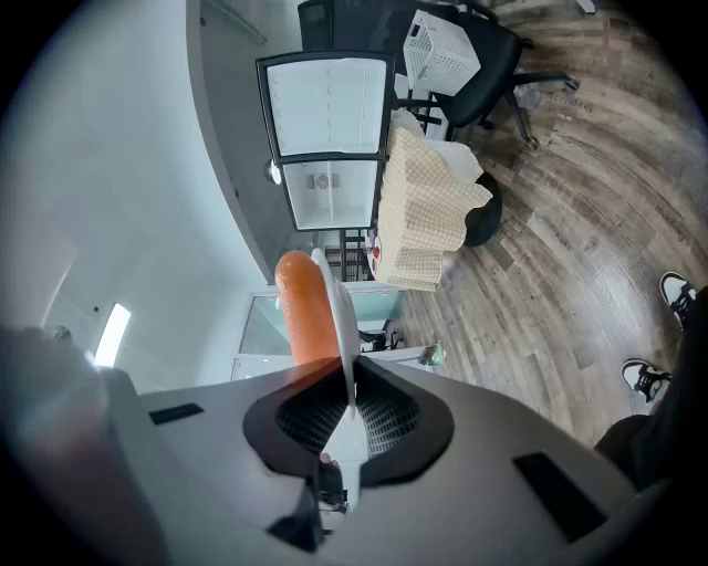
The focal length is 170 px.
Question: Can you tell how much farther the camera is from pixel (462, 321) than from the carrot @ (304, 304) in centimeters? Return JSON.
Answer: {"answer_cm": 114}

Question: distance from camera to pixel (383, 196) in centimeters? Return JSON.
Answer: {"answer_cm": 74}

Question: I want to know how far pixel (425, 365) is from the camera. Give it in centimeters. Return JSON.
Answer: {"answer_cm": 179}

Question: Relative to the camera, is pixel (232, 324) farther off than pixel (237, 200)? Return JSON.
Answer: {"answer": true}

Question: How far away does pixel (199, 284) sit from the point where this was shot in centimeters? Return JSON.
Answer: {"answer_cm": 219}

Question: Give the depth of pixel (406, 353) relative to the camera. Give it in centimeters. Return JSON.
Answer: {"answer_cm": 182}

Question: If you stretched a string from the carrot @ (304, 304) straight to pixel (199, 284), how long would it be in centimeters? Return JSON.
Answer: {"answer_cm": 332}

